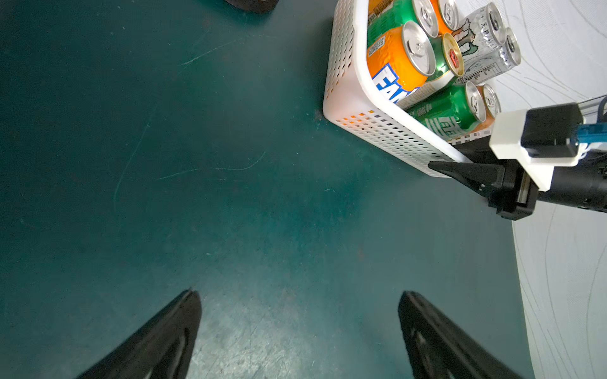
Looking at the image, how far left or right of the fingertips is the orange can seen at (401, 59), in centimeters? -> 10.1 centimeters right, more or less.
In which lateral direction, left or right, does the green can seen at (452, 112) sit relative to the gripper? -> Confirmed: right.
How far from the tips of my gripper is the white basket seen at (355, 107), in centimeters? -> It's 19.3 centimeters.
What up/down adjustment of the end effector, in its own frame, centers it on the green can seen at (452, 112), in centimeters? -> The up/down move of the end effector in its own frame that lines it up with the green can seen at (452, 112) is 4.2 centimeters up.
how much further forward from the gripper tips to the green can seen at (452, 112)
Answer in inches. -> That'd be 8.5 inches.
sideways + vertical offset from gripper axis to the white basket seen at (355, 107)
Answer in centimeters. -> It's 5.9 centimeters right and 5.4 centimeters up in the gripper's frame.
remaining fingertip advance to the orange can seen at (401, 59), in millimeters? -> Roughly 179 millimeters ahead of the tips.
